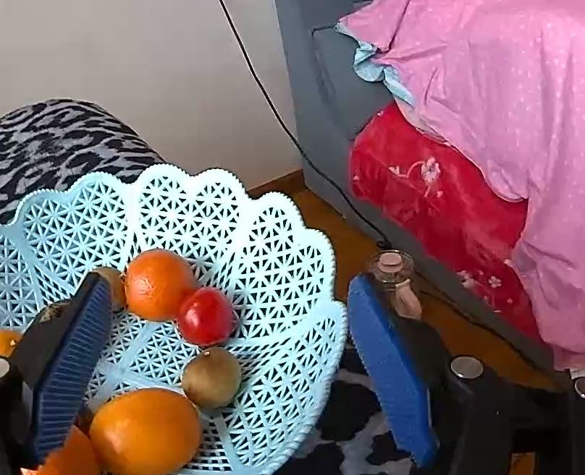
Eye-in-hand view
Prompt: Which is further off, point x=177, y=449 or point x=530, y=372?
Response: Point x=530, y=372

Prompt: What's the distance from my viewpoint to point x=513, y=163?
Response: 79 centimetres

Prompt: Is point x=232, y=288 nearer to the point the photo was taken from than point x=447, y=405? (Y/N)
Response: N

